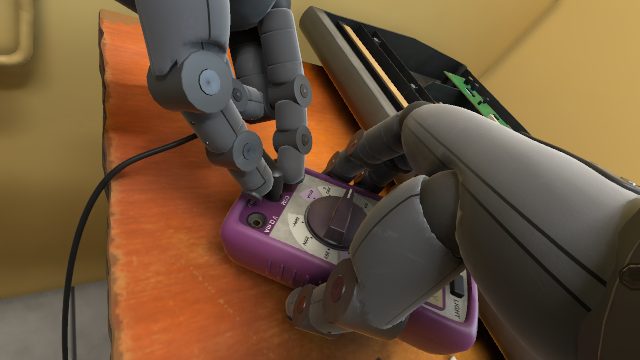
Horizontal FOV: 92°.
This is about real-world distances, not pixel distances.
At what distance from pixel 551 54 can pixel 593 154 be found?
8.40 inches

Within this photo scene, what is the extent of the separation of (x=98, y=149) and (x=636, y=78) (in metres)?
0.880

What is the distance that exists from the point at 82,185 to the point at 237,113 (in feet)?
1.695

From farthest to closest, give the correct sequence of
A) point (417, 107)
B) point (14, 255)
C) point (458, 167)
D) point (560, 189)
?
point (14, 255)
point (417, 107)
point (458, 167)
point (560, 189)

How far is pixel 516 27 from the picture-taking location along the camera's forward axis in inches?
24.74

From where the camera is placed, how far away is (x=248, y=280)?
17.3 centimetres

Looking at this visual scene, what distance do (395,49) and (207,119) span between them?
1.424 ft

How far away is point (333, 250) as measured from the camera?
15.5 centimetres

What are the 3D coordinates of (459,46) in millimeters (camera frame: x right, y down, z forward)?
(271, -259, 605)

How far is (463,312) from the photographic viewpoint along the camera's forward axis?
146 millimetres

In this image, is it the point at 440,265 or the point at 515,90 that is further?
the point at 515,90

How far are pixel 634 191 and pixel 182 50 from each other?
0.416 ft

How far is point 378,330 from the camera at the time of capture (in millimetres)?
103

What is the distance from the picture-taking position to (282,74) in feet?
0.513

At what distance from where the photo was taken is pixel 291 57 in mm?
155

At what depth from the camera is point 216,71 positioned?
0.383 feet

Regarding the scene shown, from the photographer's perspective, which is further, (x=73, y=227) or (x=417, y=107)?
(x=73, y=227)

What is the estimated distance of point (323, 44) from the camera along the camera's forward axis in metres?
0.347

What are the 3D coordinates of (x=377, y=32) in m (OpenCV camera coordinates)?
(0.080, -0.205, 0.434)

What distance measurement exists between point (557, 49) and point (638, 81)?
0.144 metres

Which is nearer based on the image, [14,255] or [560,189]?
[560,189]

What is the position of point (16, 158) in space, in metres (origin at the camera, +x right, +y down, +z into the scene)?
(-0.411, -0.029, 0.422)

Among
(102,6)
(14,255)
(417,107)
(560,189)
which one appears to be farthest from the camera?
(14,255)
